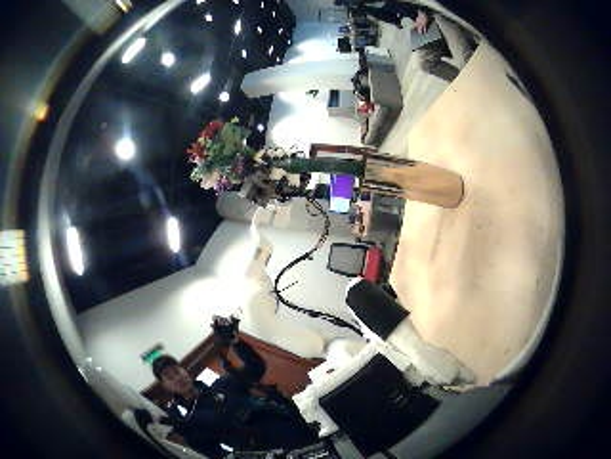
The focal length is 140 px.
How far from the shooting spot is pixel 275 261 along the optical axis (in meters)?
2.161

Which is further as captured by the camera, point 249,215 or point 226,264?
point 249,215

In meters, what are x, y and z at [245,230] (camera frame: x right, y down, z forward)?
(-1.056, 0.083, 2.582)

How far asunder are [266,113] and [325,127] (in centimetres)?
189.3

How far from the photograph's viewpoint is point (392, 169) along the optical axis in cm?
28.0

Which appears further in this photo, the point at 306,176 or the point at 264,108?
the point at 264,108

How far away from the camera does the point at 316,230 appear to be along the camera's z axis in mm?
2542

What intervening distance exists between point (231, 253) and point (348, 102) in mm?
4138

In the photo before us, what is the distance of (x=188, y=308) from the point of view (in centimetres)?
133.6

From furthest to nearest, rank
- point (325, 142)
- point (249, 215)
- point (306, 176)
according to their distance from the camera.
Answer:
1. point (325, 142)
2. point (249, 215)
3. point (306, 176)

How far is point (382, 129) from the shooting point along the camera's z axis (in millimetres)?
2377

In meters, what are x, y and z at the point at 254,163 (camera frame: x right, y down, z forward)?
(-0.127, -0.168, 0.361)

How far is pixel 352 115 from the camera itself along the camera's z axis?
10.336ft

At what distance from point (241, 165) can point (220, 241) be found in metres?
2.457

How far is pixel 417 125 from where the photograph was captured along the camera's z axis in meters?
0.434

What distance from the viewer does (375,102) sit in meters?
1.706

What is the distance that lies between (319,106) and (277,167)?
14.821ft

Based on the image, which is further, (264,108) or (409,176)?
(264,108)

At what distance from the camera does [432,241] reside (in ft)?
1.176

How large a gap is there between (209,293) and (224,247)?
2.837ft

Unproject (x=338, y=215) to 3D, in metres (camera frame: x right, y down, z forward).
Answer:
(0.630, -0.186, 2.425)

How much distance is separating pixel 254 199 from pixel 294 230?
227.6 cm

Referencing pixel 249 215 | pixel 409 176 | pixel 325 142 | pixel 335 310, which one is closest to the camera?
pixel 409 176
